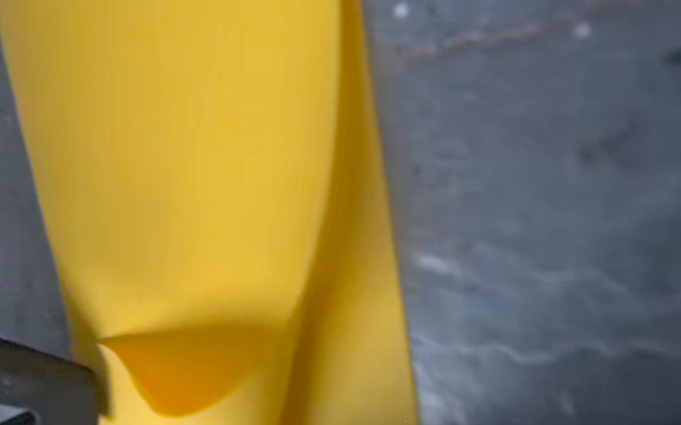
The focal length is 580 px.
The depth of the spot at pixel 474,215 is 7.8 centimetres.
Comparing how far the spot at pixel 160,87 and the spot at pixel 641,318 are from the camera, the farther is the spot at pixel 160,87.
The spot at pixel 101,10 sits 11.1 centimetres from the camera.
